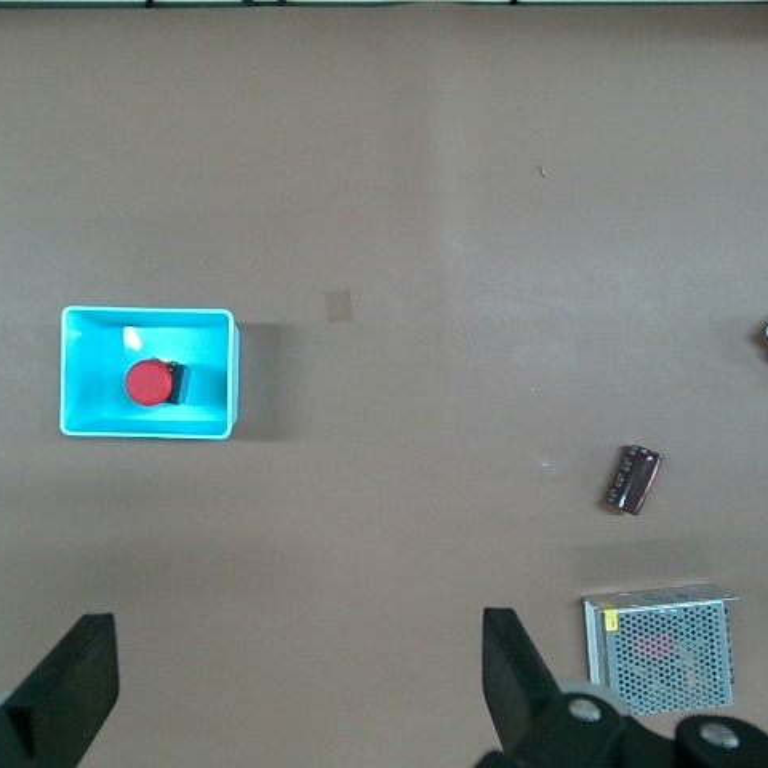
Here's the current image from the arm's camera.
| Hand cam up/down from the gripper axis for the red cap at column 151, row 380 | up |
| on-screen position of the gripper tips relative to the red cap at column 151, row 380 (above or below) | below |
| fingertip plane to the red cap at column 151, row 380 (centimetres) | 35 |
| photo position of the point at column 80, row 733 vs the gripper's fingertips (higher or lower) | lower |
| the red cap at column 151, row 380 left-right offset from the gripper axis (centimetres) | 15 to the left |
